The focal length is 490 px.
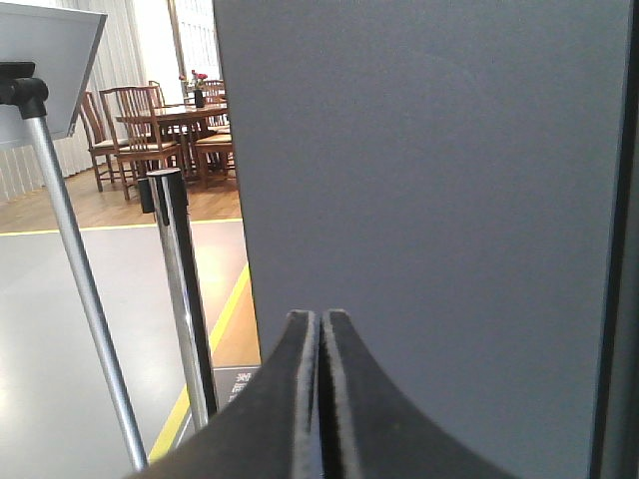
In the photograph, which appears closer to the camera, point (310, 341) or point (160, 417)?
point (310, 341)

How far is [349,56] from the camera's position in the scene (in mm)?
462

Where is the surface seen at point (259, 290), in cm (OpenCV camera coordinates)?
(-6.2, 7.4, 52.4)

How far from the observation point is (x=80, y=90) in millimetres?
738

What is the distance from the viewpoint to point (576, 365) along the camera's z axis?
530 millimetres

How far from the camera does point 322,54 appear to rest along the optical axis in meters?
0.47

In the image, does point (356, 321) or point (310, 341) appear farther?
point (356, 321)

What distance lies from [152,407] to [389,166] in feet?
4.66

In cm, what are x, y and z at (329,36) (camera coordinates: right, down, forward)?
(1.1, -17.1, 46.2)

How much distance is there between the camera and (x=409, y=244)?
505mm

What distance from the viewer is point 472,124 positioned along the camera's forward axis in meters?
0.46

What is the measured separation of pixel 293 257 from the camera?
0.52 metres

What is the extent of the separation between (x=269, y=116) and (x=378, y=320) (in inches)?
9.55

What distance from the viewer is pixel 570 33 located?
0.43 meters

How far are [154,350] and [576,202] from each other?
1.78 m

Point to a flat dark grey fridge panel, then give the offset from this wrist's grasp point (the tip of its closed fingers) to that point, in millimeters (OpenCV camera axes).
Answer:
(429,151), offset (107, -97, 354)

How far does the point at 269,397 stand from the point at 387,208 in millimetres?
425
